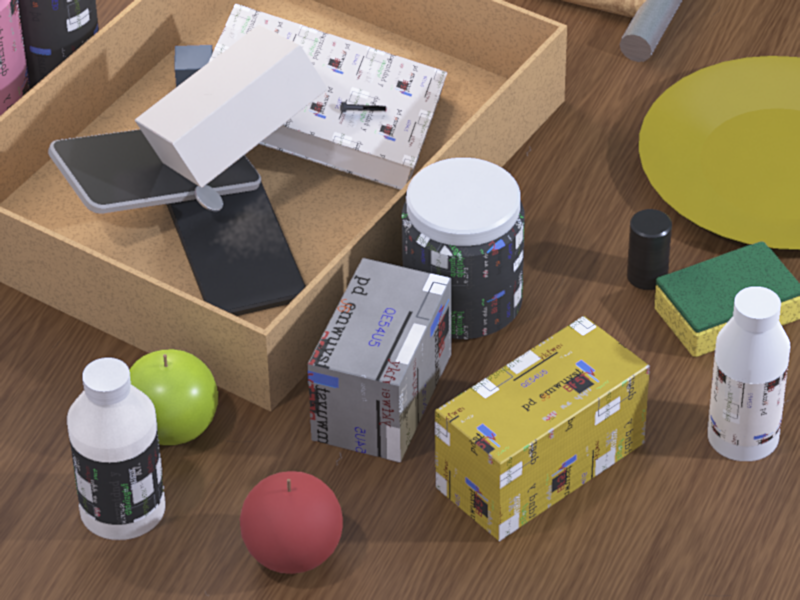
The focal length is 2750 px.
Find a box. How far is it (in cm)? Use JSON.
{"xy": [380, 359], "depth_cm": 185.7}
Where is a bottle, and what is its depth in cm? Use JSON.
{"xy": [115, 454], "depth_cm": 178.8}
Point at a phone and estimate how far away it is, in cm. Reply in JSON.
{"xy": [134, 173], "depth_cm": 202.8}
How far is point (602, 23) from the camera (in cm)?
223.7
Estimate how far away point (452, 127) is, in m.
2.142
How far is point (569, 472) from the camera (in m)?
1.855
